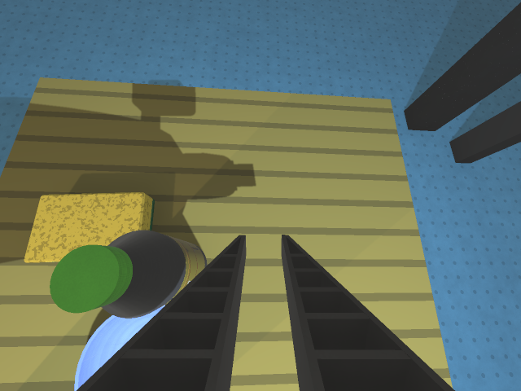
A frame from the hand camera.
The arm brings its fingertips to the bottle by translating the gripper 71 mm to the left, 3 mm down and 21 mm back.
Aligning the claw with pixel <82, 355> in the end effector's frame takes 167 mm to the left and 137 mm down.
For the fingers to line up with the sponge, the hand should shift 198 mm to the left.
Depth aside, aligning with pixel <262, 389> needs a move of 0 mm to the left and 205 mm down.
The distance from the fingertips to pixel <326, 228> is 187 mm.
